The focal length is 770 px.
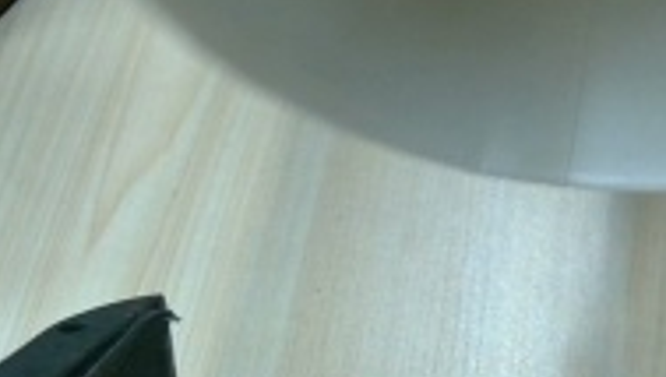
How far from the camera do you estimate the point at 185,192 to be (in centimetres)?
22.5

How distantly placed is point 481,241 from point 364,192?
0.04 metres

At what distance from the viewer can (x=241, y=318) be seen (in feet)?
0.64

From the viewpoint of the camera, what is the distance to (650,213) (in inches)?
6.25

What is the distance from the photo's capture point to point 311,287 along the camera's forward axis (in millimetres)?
190

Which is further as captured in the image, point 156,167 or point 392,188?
point 156,167

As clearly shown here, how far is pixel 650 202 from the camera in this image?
0.525 feet

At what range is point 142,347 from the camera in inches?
3.26

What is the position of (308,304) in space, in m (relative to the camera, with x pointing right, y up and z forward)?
(-0.005, -0.028, 0.188)

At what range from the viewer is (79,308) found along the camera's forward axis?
0.22 meters

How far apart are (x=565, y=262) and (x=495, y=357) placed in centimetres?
2.6

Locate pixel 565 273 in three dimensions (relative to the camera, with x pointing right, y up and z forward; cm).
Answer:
(5.1, -1.8, 16.1)

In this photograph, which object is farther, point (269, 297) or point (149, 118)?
point (149, 118)

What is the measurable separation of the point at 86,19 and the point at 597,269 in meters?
0.20

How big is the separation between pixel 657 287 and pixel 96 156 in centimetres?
17.0

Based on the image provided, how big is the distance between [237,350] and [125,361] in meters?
0.11

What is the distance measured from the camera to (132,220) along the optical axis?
0.750 ft

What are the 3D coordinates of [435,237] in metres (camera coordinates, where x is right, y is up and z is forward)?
(0.025, -0.012, 0.181)

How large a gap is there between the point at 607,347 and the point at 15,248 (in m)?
0.17

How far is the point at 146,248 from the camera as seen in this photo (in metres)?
0.22
